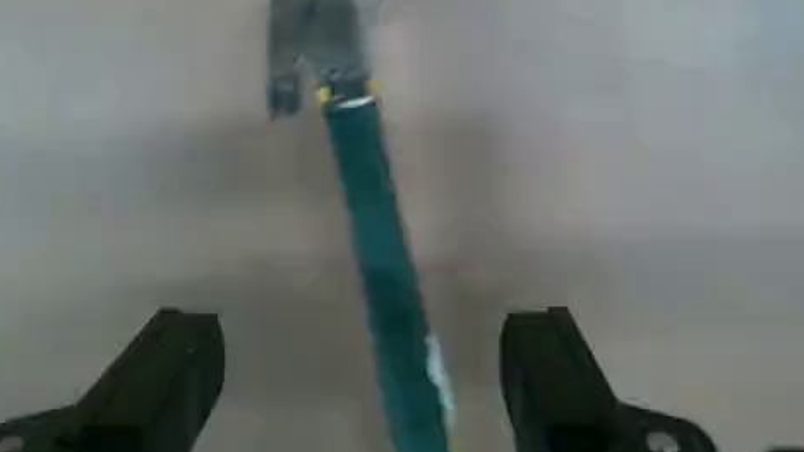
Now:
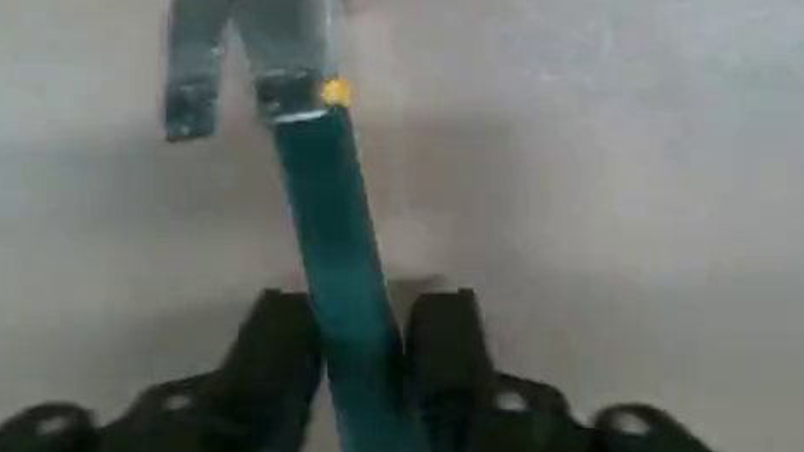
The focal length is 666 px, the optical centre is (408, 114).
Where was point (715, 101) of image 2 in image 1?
[660, 92]
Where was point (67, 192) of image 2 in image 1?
[159, 161]
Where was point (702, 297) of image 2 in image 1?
[648, 243]
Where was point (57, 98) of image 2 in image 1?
[151, 89]
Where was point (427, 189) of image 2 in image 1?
[436, 159]
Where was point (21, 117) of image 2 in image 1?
[123, 103]
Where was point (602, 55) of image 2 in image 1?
[572, 56]
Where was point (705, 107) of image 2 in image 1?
[652, 96]
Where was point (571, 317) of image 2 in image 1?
[547, 258]
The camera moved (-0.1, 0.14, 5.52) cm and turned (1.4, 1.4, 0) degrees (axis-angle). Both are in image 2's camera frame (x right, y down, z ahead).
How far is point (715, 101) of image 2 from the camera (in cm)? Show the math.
Match in image 1: (660, 92)
Lens distortion: small
Without the rotation = (660, 92) rotated by (-1.4, -1.4, 0) degrees = (641, 108)
Disparity in x = 641 − 715 = -74 px
Pixels from centre = 641 − 408 = 233 px
Depth = (focal length × move right − pixels from centre × move ahead) ÷ disparity = (666 × (-0.1) − 233 × 5.52) ÷ (-74) = (-66.6 − 1286.16) ÷ (-74) = -1352.76 ÷ (-74) = 18.3 cm
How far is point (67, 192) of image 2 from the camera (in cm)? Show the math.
Match in image 1: (159, 161)
Lens distortion: small
Without the rotation = (159, 161) rotated by (-1.4, -1.4, 0) degrees = (140, 178)
Disparity in x = 140 − 67 = 73 px
Pixels from centre = 140 − 408 = -268 px
Depth = (focal length × move right − pixels from centre × move ahead) ÷ disparity = (666 × (-0.1) − (-268) × 5.52) ÷ 73 = (-66.6 − (-1479.36)) ÷ 73 = 1412.76 ÷ 73 = 19.4 cm
